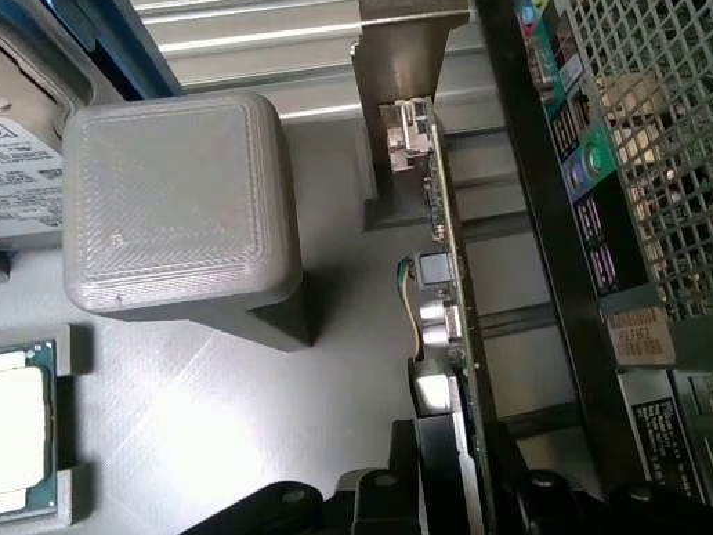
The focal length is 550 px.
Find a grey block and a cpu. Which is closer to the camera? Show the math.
Grey block: pixel (174, 198), depth ≈ 7.3 cm
Cpu: pixel (11, 427), depth ≈ 17.8 cm
Comparison: 7.3 < 17.8
Answer: grey block
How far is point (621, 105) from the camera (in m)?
0.170
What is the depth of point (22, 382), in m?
0.182
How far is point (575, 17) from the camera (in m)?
0.187
